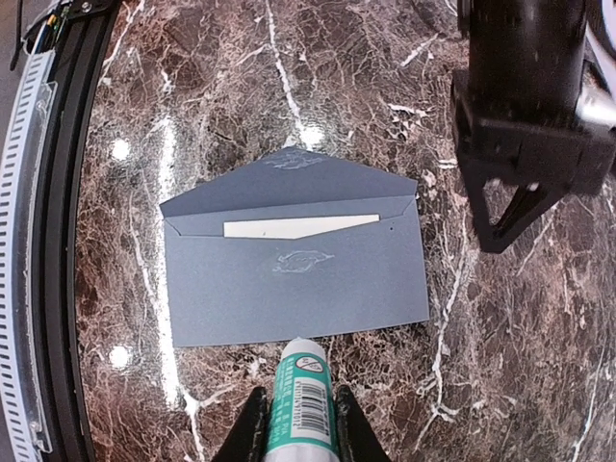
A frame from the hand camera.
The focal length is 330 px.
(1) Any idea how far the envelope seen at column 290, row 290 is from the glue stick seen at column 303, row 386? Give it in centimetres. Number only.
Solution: 17.4
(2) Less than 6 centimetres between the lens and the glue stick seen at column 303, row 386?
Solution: No.
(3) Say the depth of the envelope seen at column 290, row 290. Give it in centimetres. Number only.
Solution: 26.2
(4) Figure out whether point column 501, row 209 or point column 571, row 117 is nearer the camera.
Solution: point column 571, row 117
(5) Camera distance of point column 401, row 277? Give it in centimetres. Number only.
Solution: 26.8
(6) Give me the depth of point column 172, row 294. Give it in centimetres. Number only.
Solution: 25.7
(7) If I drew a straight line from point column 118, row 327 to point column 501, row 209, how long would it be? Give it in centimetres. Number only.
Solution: 37.5
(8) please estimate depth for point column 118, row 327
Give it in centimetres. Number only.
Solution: 25.2
